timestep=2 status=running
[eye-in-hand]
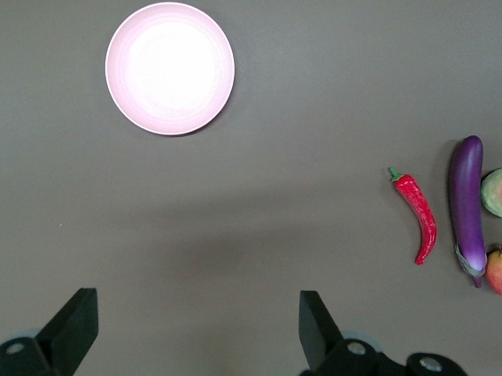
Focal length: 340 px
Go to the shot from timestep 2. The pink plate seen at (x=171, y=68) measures 19.7 cm across.
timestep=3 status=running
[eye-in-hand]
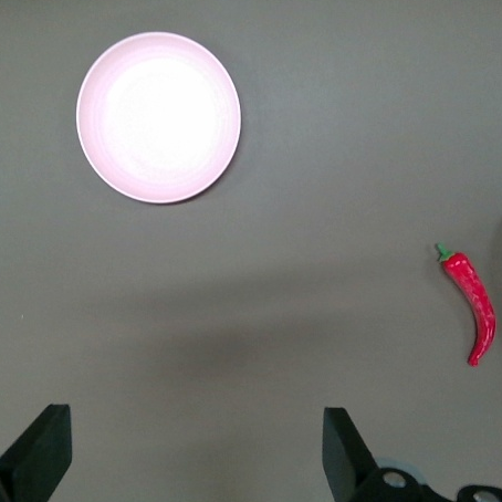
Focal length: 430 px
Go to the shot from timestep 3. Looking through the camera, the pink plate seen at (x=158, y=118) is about 52.9 cm away.
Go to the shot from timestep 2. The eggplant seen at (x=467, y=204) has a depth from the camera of 53.0 cm.
